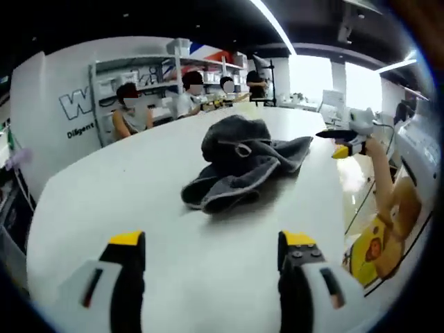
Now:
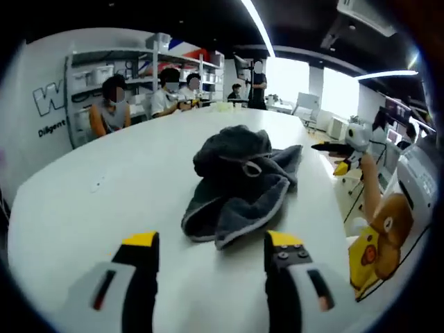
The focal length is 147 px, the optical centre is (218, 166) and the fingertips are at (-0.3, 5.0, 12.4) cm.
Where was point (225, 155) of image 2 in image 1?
[221, 139]
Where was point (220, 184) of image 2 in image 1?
[222, 166]
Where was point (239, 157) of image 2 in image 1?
[232, 140]
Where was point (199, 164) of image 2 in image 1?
[206, 151]
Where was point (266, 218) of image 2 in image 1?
[248, 188]
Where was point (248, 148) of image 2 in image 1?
[241, 132]
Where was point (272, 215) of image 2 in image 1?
[254, 186]
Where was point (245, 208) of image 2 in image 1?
[233, 180]
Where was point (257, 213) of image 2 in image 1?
[241, 184]
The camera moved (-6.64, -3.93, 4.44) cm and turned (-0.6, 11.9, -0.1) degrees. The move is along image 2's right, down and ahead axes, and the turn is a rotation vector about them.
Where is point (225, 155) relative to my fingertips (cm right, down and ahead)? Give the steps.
Same point in image 1: (221, 139)
Lens distortion: small
With the camera's turn undone = (221, 139) rotated by (0.6, -11.9, 0.1) degrees = (190, 137)
Parallax in x = 190 - 225 = -35 px
Pixels from centre = 190 - 218 = -28 px
Depth = (focal length · move right - pixels from centre · move ahead) / parallax = (147 · (-6.64) - (-28) · 4.44) / (-35) = (-976.08 - (-124.32)) / (-35) = -851.76 / (-35) = 24.3 cm
Right of the camera = (x - centre x) · depth / focal length = (225 - 218) · 24.3 / 147 = 1.2 cm
Down from the camera = (y - centre y) · depth / focal length = (155 - 166) · 24.3 / 147 = -1.8 cm
From the fingertips = (right, down, depth) - fingertips = (1.2, -1.8, 24.3) - (-0.3, 5.0, 12.4) = (1.5, -6.8, 11.9) cm
Between the fingers? no
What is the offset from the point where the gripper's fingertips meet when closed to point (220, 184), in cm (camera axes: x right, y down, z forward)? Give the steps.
Same point in image 1: (222, 166)
Lens distortion: small
With the camera's turn undone = (222, 166) rotated by (0.6, -11.9, 0.1) degrees = (191, 164)
Parallax in x = 191 - 220 = -29 px
Pixels from centre = 191 - 218 = -27 px
Depth = (focal length · move right - pixels from centre · move ahead) / parallax = (147 · (-6.64) - (-27) · 4.44) / (-29) = (-976.08 - (-119.88)) / (-29) = -856.2 / (-29) = 29.5 cm
Right of the camera ≈ 0.6 cm
Down from the camera ≈ 3.7 cm
From the fingertips = (right, down, depth) - fingertips = (0.6, 3.7, 29.5) - (-0.3, 5.0, 12.4) = (0.9, -1.3, 17.1) cm
Between the fingers? no
